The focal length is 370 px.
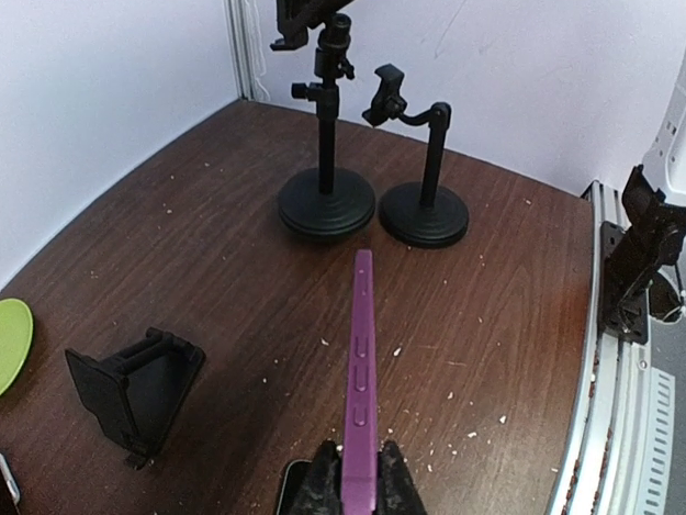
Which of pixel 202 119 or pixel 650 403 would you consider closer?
pixel 650 403

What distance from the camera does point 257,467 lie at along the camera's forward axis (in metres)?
0.26

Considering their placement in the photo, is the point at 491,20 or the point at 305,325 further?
the point at 491,20

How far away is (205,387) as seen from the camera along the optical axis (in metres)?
0.31

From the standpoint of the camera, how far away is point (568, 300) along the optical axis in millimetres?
367

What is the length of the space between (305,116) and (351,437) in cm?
64.3

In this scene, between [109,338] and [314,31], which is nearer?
[109,338]

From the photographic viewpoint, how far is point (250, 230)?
1.463ft

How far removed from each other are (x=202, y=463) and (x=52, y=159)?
19.29 inches

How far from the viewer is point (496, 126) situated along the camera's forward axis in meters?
0.56

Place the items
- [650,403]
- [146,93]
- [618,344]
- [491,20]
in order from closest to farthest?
[650,403] < [618,344] < [491,20] < [146,93]

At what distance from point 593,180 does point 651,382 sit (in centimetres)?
37.6

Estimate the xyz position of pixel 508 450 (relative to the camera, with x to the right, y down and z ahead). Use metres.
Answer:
(0.141, 0.165, 0.264)

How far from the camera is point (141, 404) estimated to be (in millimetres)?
288

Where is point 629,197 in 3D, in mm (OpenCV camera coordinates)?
(312, -68, 316)

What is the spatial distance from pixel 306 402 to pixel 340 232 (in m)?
0.18

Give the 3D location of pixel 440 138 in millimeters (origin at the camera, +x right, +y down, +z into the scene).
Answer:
(103, -126, 368)

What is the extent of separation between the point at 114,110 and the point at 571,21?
72.2 centimetres

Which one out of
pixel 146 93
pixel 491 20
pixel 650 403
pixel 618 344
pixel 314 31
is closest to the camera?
pixel 650 403

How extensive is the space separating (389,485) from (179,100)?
2.392 ft

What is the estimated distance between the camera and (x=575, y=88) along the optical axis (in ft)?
1.48

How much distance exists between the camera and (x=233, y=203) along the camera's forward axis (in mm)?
481

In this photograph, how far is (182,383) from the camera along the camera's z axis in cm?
30.6
